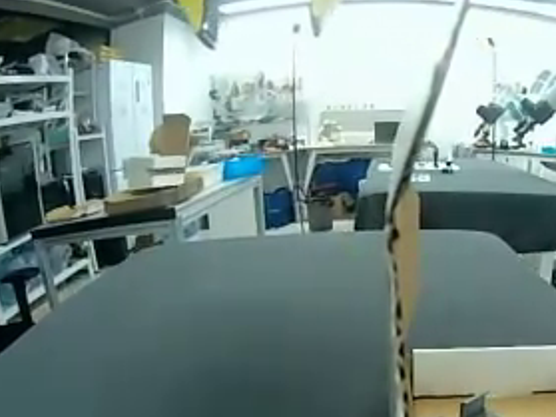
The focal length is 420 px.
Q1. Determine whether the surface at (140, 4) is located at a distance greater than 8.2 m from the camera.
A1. No

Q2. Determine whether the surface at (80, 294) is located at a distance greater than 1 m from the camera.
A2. No

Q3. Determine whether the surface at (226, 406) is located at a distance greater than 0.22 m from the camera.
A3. Yes

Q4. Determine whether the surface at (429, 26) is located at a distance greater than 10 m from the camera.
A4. No

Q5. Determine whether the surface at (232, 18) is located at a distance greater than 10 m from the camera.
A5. No

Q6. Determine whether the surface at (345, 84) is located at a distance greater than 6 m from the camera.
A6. No

